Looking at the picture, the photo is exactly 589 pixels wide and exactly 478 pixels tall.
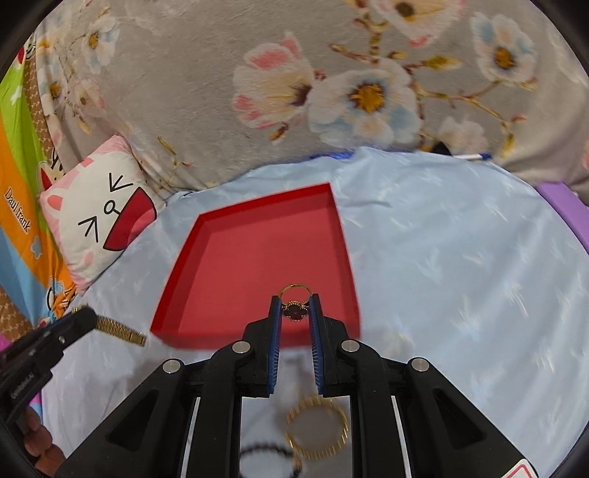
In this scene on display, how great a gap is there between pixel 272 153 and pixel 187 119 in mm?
218

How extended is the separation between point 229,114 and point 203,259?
0.989 ft

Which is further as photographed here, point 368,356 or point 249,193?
point 249,193

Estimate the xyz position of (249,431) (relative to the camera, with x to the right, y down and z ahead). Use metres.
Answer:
(-0.045, 0.180, 0.165)

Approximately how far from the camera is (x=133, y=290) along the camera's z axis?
364 mm

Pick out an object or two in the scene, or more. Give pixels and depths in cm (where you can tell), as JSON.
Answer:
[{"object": "empty red tray", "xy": [254, 254], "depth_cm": 34.7}, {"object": "dark bead bracelet", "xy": [269, 448]}, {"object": "gold cuff bracelet", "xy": [318, 428]}]

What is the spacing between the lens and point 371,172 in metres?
0.371

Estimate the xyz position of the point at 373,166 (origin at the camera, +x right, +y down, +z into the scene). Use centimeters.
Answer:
(13.9, -14.6, 37.6)

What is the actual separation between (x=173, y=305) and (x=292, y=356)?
0.181 m

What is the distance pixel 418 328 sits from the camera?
20.3 centimetres

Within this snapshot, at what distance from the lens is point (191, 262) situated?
1.110 feet

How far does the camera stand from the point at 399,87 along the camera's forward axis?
0.305m

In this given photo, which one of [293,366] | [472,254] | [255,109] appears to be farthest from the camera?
[255,109]

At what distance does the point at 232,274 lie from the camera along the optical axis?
329 mm

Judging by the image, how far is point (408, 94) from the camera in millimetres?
312

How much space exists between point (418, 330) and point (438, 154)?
1.164 ft

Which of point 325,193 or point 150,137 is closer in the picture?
point 325,193

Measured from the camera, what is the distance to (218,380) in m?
0.061
